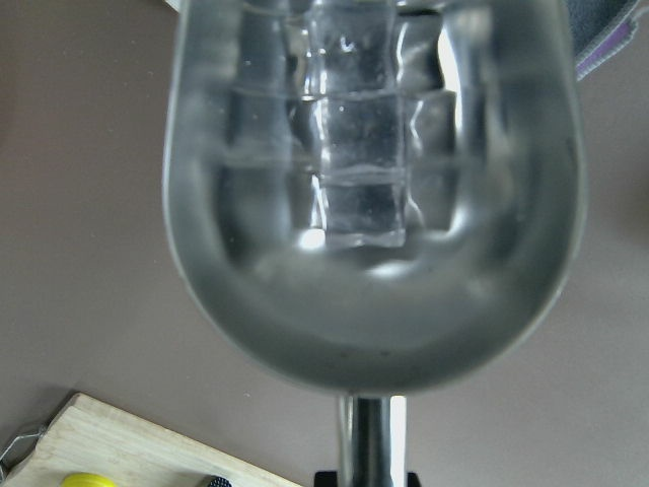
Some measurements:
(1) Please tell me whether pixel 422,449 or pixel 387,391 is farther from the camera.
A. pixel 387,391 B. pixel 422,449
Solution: B. pixel 422,449
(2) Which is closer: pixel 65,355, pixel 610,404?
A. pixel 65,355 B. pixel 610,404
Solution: A. pixel 65,355
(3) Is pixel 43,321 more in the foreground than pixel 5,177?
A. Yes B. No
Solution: B. No
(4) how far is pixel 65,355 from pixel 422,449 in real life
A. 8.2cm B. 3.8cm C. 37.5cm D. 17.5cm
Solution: C. 37.5cm
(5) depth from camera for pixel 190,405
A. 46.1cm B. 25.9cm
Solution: A. 46.1cm
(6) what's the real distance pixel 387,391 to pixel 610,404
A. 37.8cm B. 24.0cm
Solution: A. 37.8cm
